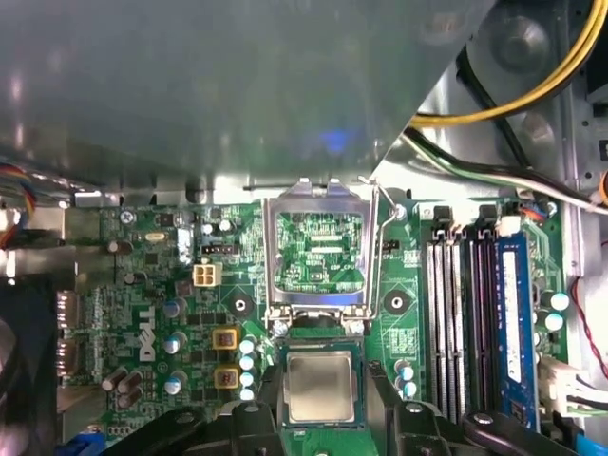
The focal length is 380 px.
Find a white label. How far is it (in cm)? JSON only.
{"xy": [511, 303], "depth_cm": 15.8}
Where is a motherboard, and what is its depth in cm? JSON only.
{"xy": [317, 285], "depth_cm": 18.2}
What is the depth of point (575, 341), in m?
0.181
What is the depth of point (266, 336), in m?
0.181
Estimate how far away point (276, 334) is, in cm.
18.0
